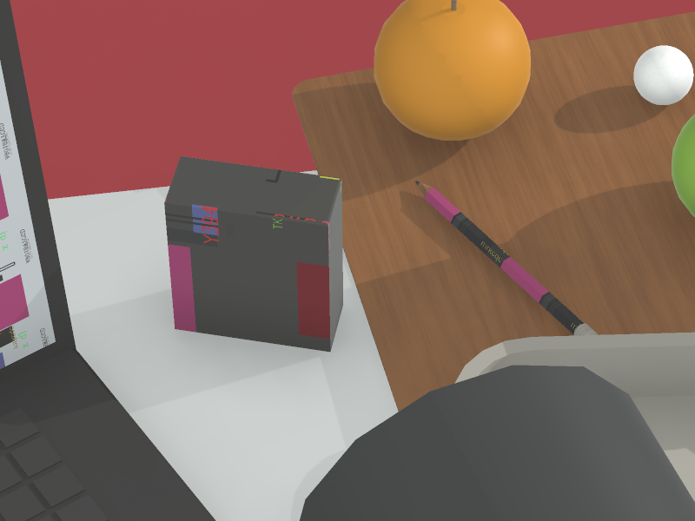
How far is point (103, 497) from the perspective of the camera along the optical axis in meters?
1.089

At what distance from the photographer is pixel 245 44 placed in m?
1.625

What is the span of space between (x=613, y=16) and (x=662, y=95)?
0.415 metres

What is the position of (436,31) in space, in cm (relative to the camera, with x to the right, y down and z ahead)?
(4.1, -10.5, 120.0)

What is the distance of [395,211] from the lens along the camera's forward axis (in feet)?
3.984

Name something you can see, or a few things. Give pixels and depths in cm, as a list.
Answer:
- ball (663, 75): 124.0 cm
- box (255, 253): 111.9 cm

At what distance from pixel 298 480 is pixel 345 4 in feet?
1.848

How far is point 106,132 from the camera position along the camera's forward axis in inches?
65.46

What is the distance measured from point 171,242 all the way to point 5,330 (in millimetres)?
80

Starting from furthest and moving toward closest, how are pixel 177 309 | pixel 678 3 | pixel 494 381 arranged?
pixel 678 3
pixel 177 309
pixel 494 381

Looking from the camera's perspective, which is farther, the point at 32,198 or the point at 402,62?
the point at 402,62

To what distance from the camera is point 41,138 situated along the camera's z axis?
1.658 metres

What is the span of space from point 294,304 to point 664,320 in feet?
0.547

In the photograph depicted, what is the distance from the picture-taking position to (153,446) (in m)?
1.107

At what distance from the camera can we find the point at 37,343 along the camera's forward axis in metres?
1.130

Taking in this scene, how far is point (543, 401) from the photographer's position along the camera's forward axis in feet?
2.211

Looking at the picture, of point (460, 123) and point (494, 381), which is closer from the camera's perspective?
point (494, 381)

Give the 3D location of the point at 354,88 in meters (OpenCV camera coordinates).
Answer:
(0.003, -0.084, 1.271)
